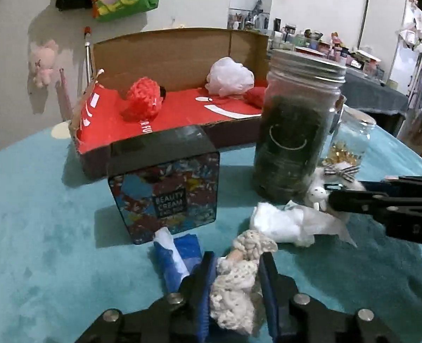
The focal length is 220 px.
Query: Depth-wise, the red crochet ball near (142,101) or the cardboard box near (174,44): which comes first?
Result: the red crochet ball
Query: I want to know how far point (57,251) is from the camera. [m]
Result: about 0.137 metres
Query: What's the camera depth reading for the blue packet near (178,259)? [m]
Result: about 0.121 metres
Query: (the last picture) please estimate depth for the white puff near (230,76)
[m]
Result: about 0.382 metres
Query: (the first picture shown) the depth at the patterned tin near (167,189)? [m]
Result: about 0.129 metres
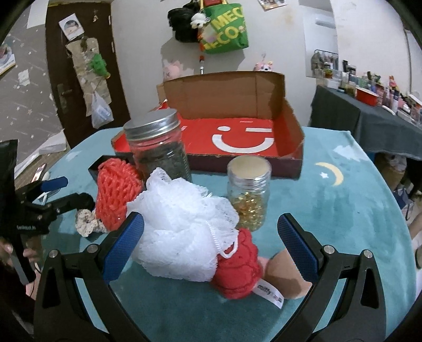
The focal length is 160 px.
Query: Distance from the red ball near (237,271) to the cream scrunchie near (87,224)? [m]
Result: about 0.188 metres
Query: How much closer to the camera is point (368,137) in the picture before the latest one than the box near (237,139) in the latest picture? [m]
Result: 0.158 metres
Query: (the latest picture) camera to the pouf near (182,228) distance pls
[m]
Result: about 0.102 metres
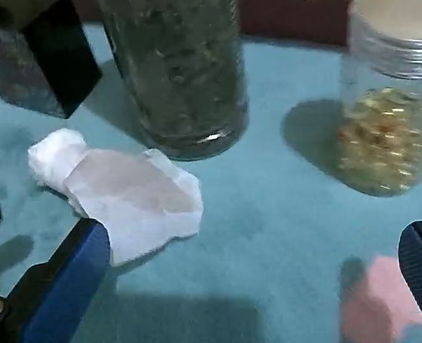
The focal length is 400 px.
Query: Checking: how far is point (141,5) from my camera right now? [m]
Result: about 0.127 metres
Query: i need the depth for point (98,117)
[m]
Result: about 0.220 metres
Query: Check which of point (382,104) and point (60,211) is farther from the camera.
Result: point (60,211)
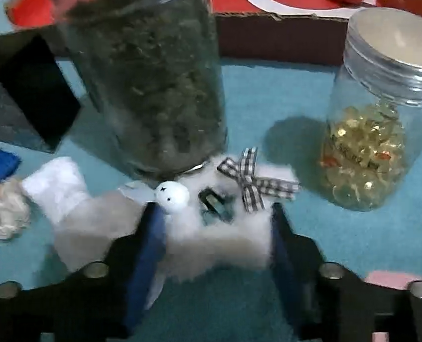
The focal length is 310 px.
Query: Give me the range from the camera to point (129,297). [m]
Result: about 0.074 metres
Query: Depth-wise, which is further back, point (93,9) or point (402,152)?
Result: point (402,152)
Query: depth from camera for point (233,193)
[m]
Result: about 0.134 metres
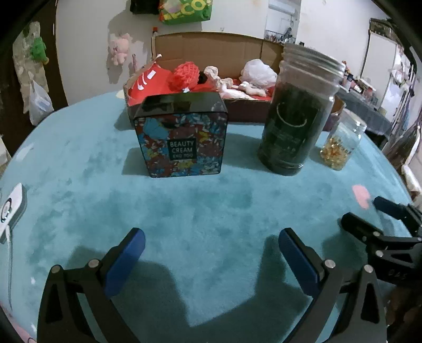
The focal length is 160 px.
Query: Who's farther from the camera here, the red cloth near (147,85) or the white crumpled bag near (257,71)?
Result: the white crumpled bag
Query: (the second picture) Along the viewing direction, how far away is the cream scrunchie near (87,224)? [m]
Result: about 0.158 metres
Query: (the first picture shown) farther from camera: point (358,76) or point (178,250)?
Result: point (358,76)
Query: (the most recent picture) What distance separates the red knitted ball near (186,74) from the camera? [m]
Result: about 0.259 metres
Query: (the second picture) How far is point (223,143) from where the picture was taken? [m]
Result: about 0.334 metres
